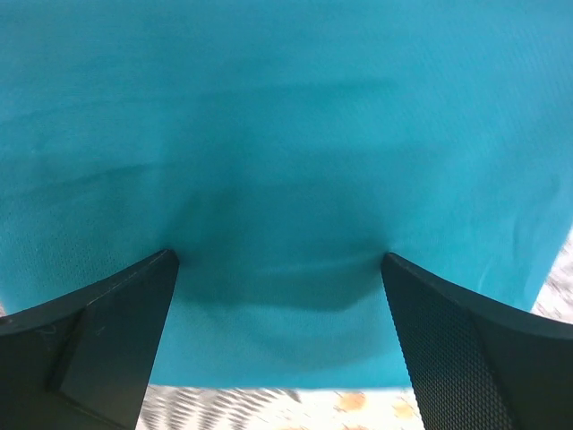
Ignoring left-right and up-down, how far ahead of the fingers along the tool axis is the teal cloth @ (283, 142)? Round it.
0.02 metres
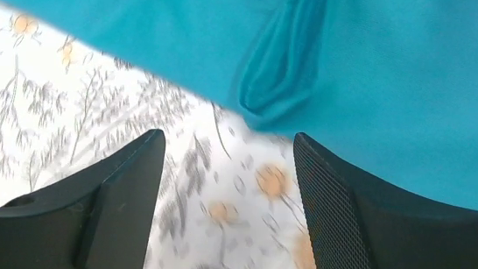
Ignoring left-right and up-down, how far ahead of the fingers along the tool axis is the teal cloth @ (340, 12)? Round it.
0.09 metres
